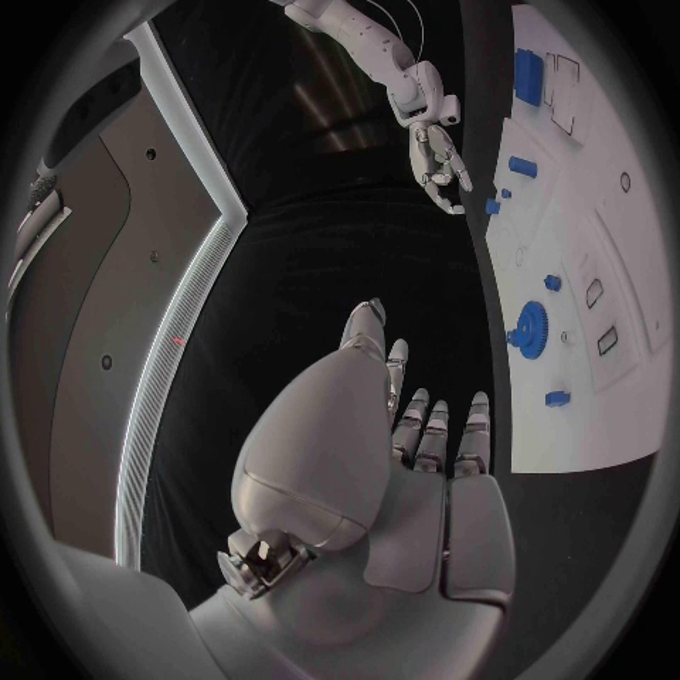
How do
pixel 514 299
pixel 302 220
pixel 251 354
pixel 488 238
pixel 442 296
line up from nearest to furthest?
pixel 514 299 → pixel 488 238 → pixel 442 296 → pixel 251 354 → pixel 302 220

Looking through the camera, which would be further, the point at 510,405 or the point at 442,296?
the point at 442,296

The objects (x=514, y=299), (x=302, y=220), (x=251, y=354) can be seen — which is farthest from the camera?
(x=302, y=220)

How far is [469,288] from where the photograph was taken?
610 millimetres

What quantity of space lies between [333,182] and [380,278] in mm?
683

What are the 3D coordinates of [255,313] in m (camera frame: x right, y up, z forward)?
(-0.429, 0.101, 0.874)

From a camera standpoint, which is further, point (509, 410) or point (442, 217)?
point (442, 217)

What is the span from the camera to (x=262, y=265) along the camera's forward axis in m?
0.98

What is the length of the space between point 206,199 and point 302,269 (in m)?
0.98

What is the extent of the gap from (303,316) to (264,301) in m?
0.26

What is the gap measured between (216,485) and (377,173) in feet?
4.92

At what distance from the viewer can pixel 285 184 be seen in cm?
110.5

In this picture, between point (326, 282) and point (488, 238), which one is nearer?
point (488, 238)

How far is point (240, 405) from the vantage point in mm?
731

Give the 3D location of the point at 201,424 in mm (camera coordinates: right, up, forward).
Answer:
(-698, -332, 758)

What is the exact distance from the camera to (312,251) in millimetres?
898

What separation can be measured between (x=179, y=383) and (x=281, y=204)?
1.15 metres

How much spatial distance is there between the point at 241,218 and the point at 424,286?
133.9cm

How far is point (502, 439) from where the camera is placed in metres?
0.24

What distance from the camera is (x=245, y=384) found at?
758mm

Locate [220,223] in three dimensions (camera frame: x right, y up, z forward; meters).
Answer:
(-0.898, 0.678, 1.130)

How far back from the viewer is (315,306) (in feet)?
2.56

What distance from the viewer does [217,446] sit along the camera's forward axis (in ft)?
2.28
